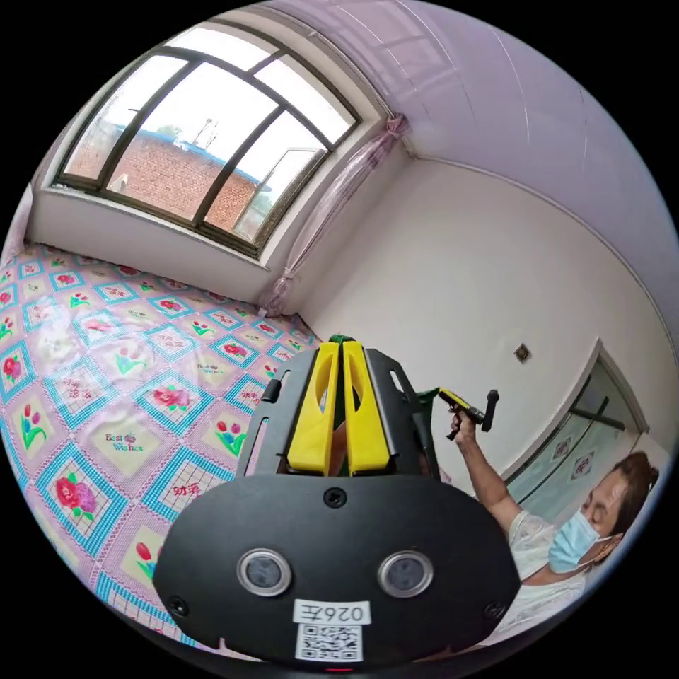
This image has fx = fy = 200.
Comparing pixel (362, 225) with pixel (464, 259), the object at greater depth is pixel (362, 225).
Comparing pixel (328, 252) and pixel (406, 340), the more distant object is pixel (328, 252).
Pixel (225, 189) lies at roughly 1.14m from the camera.
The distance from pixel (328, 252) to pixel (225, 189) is 1.16m.
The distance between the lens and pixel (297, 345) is 1.61m.
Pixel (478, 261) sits 1.27m from the camera.
